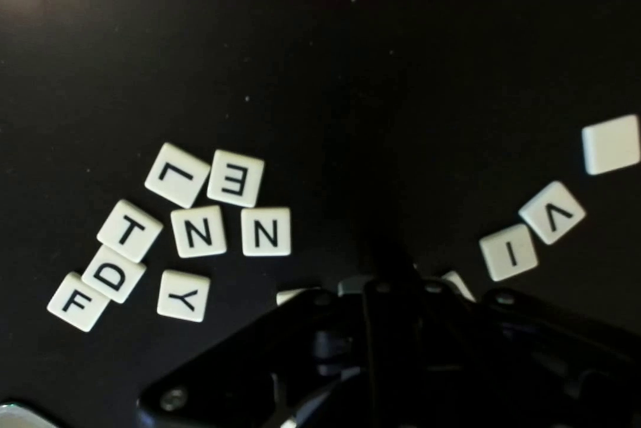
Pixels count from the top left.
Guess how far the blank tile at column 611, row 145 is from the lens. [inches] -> 6.4
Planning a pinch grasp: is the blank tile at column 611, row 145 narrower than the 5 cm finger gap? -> yes
